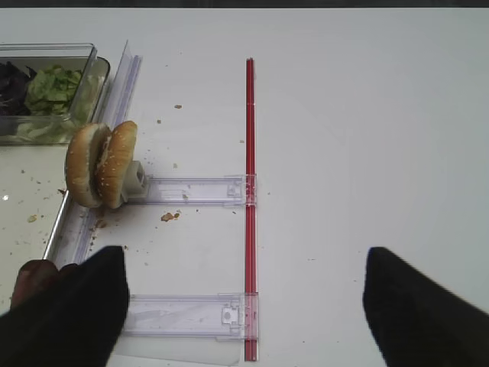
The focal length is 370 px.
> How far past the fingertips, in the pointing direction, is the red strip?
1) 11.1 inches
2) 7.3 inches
2) 7.3 inches
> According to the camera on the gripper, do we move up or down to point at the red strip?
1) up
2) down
2) down
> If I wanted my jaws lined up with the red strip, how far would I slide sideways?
Right 0.2 inches
